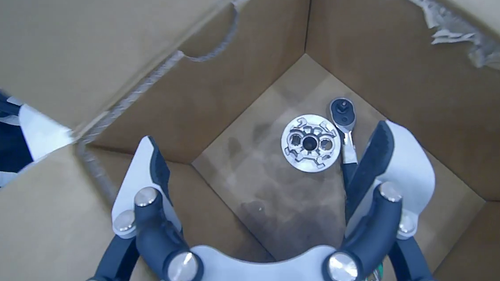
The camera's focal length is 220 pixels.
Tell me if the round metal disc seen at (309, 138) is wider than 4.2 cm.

yes

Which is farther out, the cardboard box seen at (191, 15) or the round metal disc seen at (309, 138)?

the round metal disc

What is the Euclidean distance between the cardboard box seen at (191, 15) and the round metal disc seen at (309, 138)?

15.2 cm

